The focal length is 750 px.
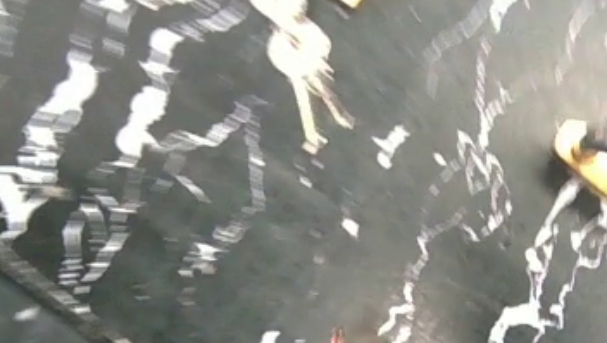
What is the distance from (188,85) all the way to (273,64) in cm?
3.7

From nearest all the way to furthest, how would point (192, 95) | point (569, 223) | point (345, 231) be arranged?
point (569, 223)
point (345, 231)
point (192, 95)

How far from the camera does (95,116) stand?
1.070ft

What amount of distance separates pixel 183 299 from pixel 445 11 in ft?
0.506

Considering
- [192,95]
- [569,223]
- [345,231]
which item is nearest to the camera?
[569,223]

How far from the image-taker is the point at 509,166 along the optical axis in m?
0.275

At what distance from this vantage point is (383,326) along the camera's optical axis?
0.286 m

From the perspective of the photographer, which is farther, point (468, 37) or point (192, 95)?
point (192, 95)

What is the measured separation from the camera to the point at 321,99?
297 millimetres

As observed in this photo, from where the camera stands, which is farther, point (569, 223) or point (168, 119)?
point (168, 119)

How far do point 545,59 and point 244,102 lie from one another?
0.117 m

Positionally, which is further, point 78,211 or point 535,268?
point 78,211

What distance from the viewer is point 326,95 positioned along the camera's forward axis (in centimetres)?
29.6

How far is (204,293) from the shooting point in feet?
1.012

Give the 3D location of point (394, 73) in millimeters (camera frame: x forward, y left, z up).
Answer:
(289, -35, 37)

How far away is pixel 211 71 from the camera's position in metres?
0.311

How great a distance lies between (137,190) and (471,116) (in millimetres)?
140

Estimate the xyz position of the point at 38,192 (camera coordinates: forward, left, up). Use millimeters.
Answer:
(333, 112, -10)

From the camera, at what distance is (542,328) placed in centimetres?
26.8

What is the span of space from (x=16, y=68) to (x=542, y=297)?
0.781 ft

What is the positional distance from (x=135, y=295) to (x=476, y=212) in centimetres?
14.6

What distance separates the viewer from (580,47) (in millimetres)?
270

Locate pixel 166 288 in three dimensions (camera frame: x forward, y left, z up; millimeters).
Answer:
(314, 56, -49)
